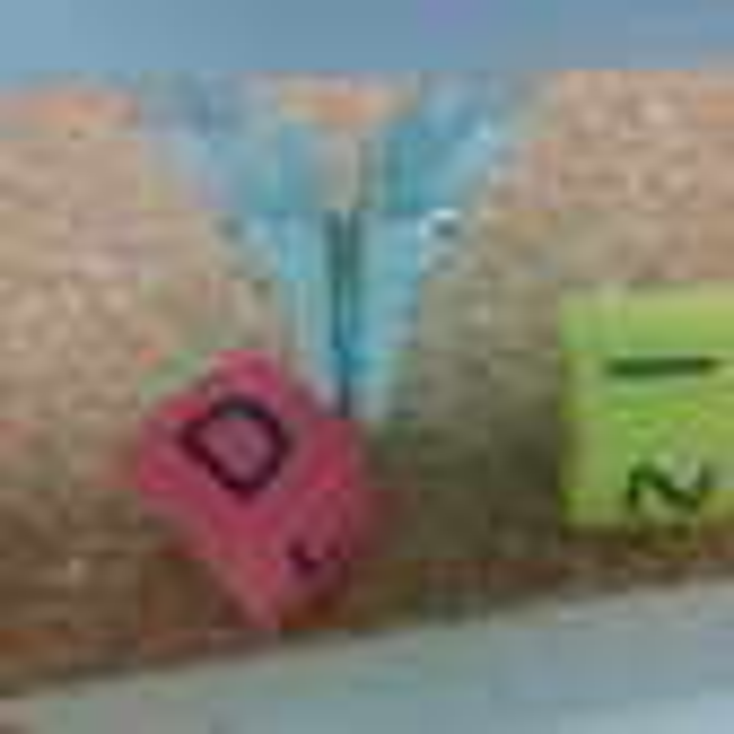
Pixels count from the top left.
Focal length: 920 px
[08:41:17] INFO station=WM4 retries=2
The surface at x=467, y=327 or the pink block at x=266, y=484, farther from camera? The surface at x=467, y=327
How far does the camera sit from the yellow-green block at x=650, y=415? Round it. About 17cm
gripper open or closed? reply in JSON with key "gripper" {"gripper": "closed"}
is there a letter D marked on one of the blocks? Yes, there's a black D on the red block.
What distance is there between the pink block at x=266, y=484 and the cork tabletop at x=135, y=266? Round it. About 11cm
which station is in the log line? The station is WM4.
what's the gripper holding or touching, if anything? It isn't holding anything, but its fingertips are right at the edge of the red block.
